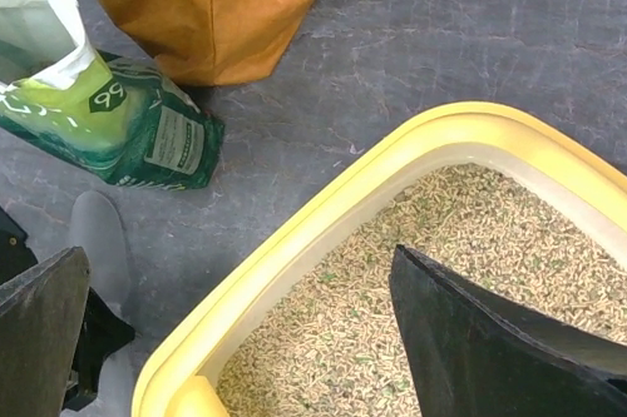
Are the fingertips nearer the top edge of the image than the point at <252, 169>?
No.

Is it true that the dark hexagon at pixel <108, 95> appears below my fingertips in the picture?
No.

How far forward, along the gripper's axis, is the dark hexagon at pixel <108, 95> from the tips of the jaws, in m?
Approx. 0.170 metres.

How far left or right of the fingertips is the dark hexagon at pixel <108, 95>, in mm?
That's 78 millimetres left.

